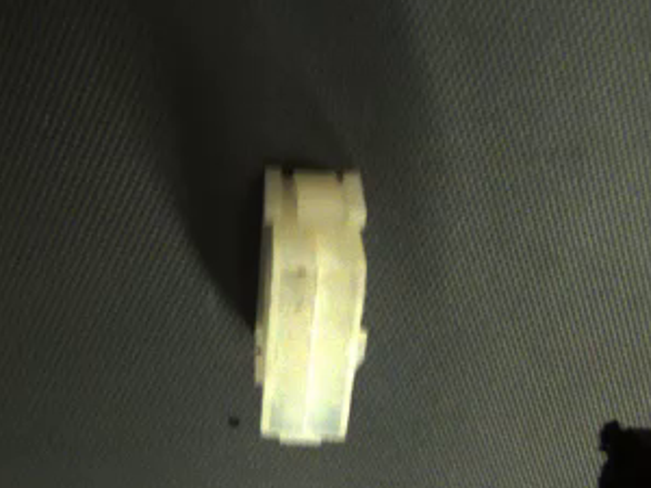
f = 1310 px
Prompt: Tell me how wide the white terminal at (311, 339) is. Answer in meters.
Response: 0.012 m

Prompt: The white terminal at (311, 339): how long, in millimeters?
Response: 33 mm

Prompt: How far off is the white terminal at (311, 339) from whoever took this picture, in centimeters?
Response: 15.3 cm

